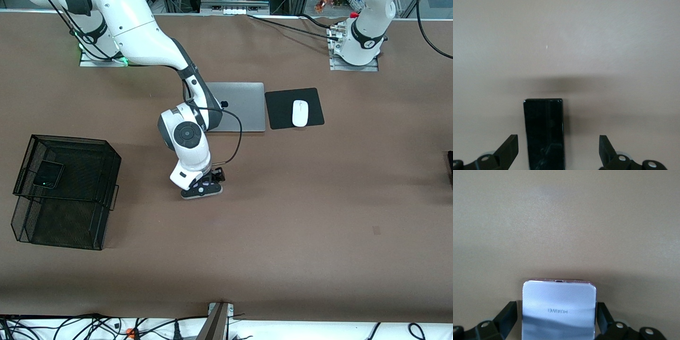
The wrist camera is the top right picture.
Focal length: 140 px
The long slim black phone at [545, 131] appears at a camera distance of twenty-four centimetres.
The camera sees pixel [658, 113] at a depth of twenty-four centimetres.
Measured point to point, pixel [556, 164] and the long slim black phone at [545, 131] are seven centimetres apart.
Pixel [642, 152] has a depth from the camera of twenty-five centimetres.
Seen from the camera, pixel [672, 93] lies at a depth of twenty-three centimetres.
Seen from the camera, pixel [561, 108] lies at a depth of twenty-three centimetres.
